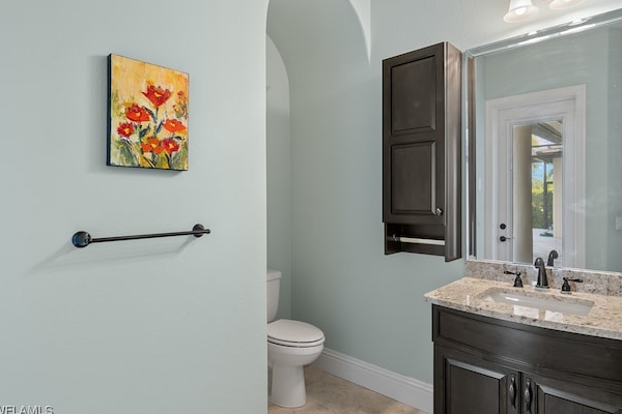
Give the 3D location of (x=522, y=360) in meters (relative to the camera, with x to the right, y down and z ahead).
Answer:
(0.82, 0.59, 1.51)

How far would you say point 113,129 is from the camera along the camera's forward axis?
55.2 inches

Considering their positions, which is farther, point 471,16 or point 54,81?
point 471,16

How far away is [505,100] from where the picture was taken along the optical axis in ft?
6.69

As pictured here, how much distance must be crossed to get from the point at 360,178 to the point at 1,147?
191 cm

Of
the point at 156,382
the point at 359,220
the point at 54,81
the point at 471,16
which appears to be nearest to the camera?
the point at 54,81

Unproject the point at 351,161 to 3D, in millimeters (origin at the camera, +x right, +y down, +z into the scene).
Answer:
(281, -309, 2663)

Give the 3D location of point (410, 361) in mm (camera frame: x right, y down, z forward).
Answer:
(611, 954, 2411)

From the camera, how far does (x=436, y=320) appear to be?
176cm

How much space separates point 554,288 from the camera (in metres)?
1.86

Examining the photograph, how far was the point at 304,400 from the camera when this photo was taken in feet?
7.86

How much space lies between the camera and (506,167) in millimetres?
2039

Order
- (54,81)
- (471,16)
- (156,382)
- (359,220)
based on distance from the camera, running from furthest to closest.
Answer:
(359,220)
(471,16)
(156,382)
(54,81)

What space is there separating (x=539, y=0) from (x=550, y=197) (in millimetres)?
962

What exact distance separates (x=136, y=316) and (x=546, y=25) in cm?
227

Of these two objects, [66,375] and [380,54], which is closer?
[66,375]

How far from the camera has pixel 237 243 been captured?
184 centimetres

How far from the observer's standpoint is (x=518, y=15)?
74.4 inches

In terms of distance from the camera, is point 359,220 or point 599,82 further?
point 359,220

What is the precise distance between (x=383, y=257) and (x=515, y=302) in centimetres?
85

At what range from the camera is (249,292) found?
74.0 inches

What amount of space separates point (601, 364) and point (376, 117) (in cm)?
171

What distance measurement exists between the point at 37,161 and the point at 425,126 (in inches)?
67.4
